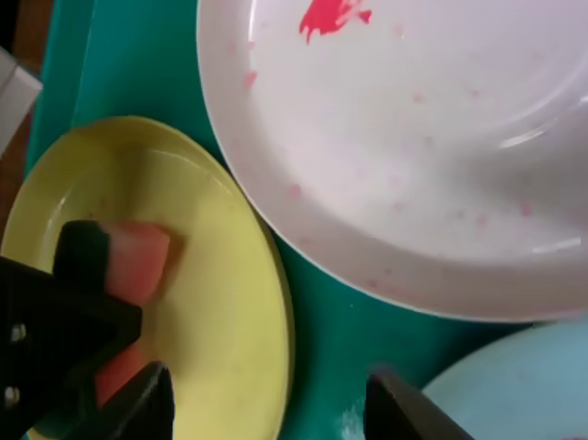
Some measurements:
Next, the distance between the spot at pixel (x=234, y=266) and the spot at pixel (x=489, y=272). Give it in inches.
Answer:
about 3.9 inches
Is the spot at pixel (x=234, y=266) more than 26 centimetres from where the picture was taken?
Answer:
no
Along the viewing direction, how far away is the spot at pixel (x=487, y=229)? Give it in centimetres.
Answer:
about 15.3 centimetres
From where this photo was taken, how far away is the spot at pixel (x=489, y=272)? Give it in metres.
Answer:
about 0.152 metres
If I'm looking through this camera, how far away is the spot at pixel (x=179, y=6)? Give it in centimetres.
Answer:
about 21.8 centimetres
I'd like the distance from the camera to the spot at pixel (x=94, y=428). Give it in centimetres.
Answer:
about 6.5 centimetres
